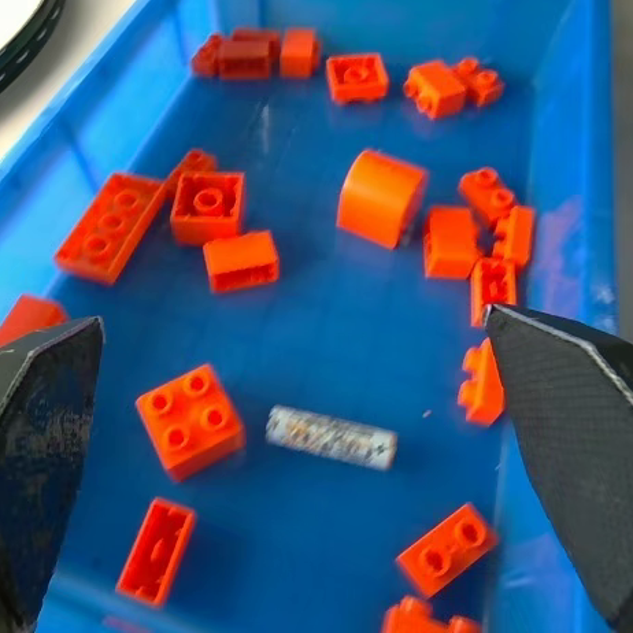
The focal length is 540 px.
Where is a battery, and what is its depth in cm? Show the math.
Location: (332, 439)
Endpoints: (268, 423), (394, 452)
Size in the image = √((394 - 268)² + (452 - 423)²) = 129 px
Real size ≈ 4.5 cm
Depth = focal length × real size / size in the image = 540 × 4.5 / 129 = 18.8 cm
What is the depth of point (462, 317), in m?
0.23
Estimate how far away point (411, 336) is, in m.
0.23
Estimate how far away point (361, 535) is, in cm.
18.4
